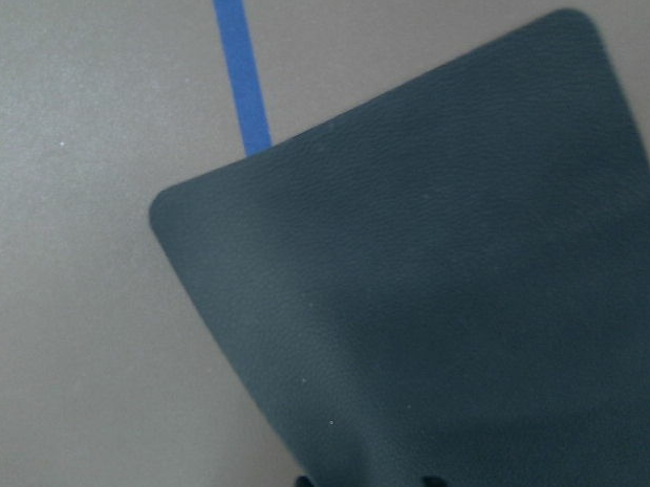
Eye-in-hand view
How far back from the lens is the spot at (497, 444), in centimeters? 17.7 centimeters
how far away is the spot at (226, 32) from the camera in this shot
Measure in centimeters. 16.6 centimeters
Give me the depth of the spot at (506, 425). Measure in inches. 7.0 inches
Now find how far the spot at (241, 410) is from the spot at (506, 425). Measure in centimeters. 9.9 centimeters
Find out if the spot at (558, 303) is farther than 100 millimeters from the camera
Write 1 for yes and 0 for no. 1
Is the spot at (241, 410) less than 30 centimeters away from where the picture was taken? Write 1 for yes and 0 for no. 1
